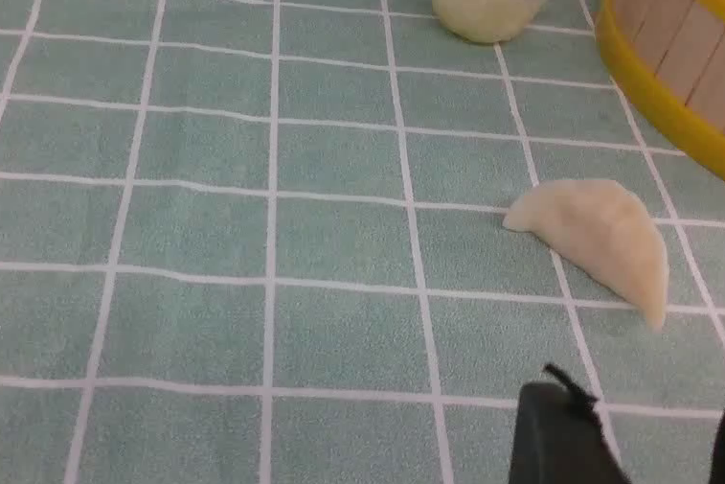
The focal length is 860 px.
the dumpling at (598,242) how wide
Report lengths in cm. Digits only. 2.9
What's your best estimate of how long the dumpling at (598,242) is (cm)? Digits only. 5.2
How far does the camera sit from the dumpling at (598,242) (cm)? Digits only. 27.5
